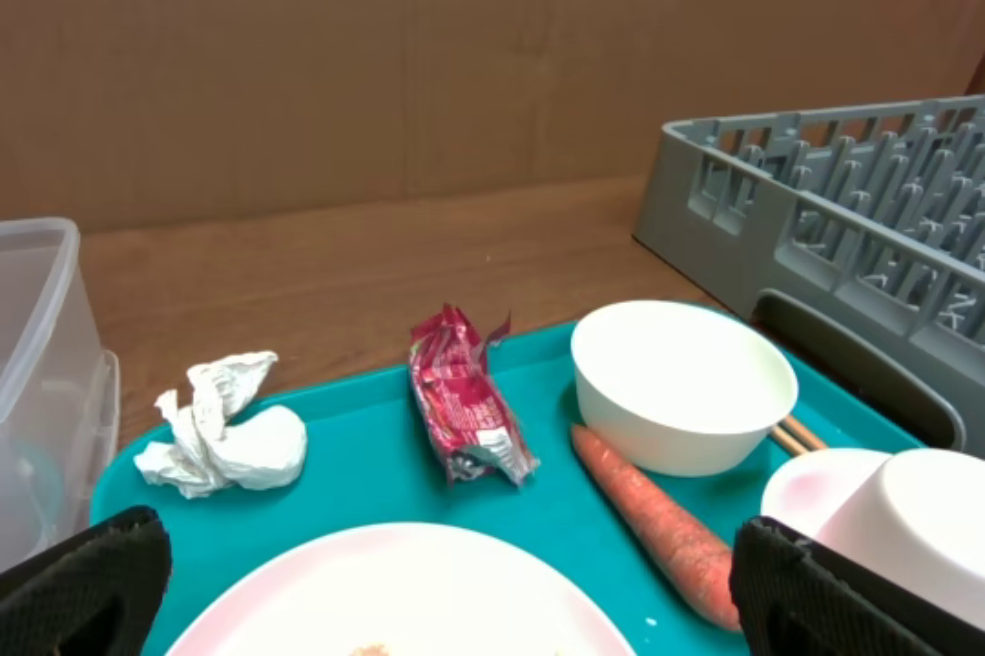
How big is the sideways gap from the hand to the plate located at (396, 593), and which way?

For the fingers to line up with the plate located at (396, 593), the hand should shift 2 cm left.

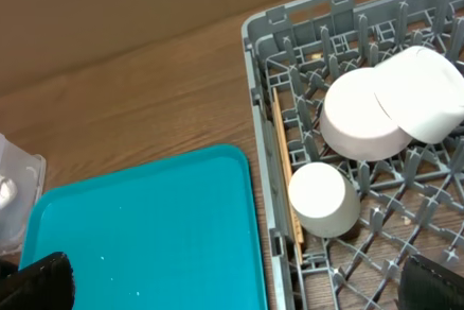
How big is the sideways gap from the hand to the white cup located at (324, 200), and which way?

For the fingers to line up with the white cup located at (324, 200), the hand should shift 9 cm right.

